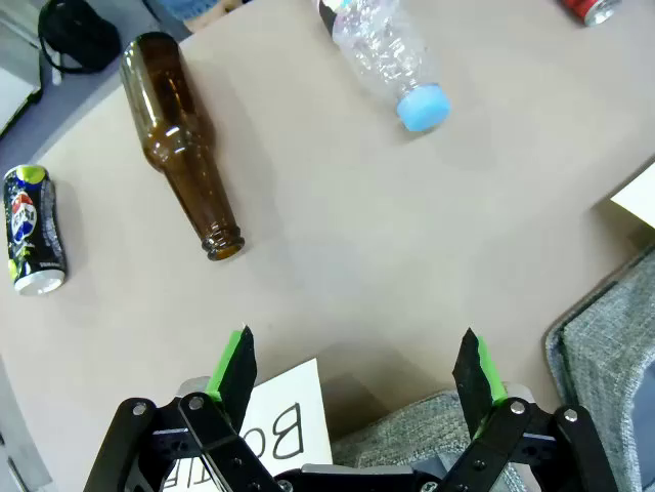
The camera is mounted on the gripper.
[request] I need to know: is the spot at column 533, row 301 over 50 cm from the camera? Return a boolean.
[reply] False
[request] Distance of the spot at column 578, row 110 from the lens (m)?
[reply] 0.227 m
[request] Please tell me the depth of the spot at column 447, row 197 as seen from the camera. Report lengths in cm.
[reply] 23.8 cm
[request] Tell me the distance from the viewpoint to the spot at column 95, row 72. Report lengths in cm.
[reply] 143.3 cm
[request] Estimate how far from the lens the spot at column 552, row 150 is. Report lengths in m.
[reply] 0.229 m
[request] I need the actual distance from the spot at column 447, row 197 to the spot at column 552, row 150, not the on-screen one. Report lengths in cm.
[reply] 9.1 cm
